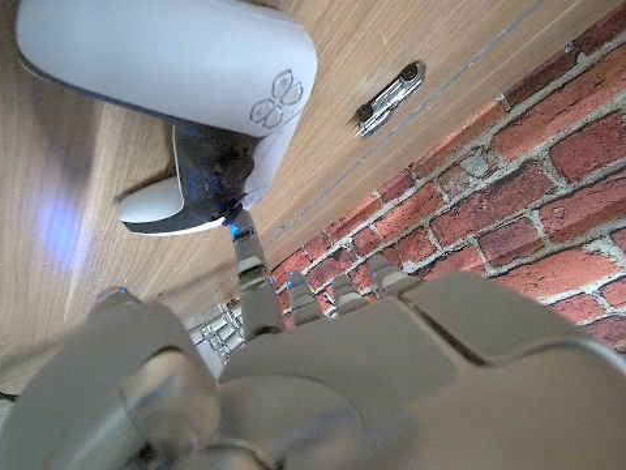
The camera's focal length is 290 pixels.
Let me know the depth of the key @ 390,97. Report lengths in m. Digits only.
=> 0.282
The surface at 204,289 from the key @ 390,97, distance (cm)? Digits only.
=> 55.5
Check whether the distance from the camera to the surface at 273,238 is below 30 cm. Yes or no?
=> No.
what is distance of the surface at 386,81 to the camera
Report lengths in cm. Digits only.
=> 27.8
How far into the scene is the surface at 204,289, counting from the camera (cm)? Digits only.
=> 66.1
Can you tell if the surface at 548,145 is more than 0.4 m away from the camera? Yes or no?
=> Yes.
